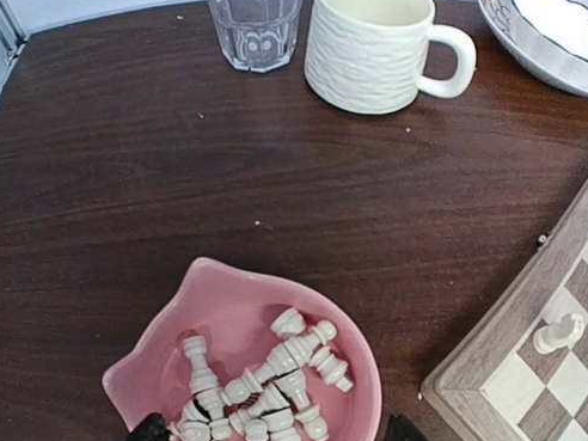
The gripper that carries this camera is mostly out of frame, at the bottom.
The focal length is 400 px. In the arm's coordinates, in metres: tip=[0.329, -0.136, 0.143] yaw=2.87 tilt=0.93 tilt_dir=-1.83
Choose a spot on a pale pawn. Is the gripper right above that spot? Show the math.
Pale pawn: at (331, 368)
Spot straight below the gripper: (280, 434)
Offset right in the image ≈ 0.027 m
Offset up in the image ≈ 0.034 m
Image right, in the arm's axes = (cos(yaw), sin(yaw)) = (cos(2.87), sin(2.87)) = (-0.963, 0.268)
Image up, in the arm's axes = (-sin(yaw), cos(yaw)) = (-0.268, -0.963)
Move = offset right × image right + offset up × image up = 0.027 × (-0.963, 0.268) + 0.034 × (-0.268, -0.963) = (-0.035, -0.026) m
Goal = tip + move = (0.329, -0.136) + (-0.035, -0.026) = (0.294, -0.162) m
Length of the move = √((-0.035)² + (-0.026)²) = 0.044 m
Lined up (within 0.02 m)? 0.044 ≥ 0.02, so no
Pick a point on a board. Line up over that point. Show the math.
Board: at (555, 420)
Spot straight below the gripper: (280, 434)
Offset right in the image ≈ 0.161 m
Offset up in the image ≈ -0.010 m (as if seen from straight overhead; perspective puts the point's pixel above the landing spot)
Image right, in the arm's axes = (cos(yaw), sin(yaw)) = (cos(2.87), sin(2.87)) = (-0.963, 0.268)
Image up, in the arm's axes = (-sin(yaw), cos(yaw)) = (-0.268, -0.963)
Move = offset right × image right + offset up × image up = 0.161 × (-0.963, 0.268) + (-0.010) × (-0.268, -0.963) = (-0.152, 0.053) m
Goal = tip + move = (0.329, -0.136) + (-0.152, 0.053) = (0.177, -0.083) m
Length of the move = √((-0.152)² + 0.053²) = 0.161 m
Lined up to begin with (within 0.02 m)? 0.161 ≥ 0.02, so no
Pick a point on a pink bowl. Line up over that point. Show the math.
Pink bowl: at (222, 302)
Spot straight below the gripper: (280, 434)
Offset right in the image ≈ -0.032 m
Offset up in the image ≈ 0.072 m
Image right, in the arm's axes = (cos(yaw), sin(yaw)) = (cos(2.87), sin(2.87)) = (-0.963, 0.268)
Image up, in the arm's axes = (-sin(yaw), cos(yaw)) = (-0.268, -0.963)
Move = offset right × image right + offset up × image up = -0.032 × (-0.963, 0.268) + 0.072 × (-0.268, -0.963) = (0.012, -0.078) m
Goal = tip + move = (0.329, -0.136) + (0.012, -0.078) = (0.341, -0.214) m
Length of the move = √(0.012² + (-0.078)²) = 0.079 m
Lined up to begin with (within 0.02 m)? 0.079 ≥ 0.02, so no
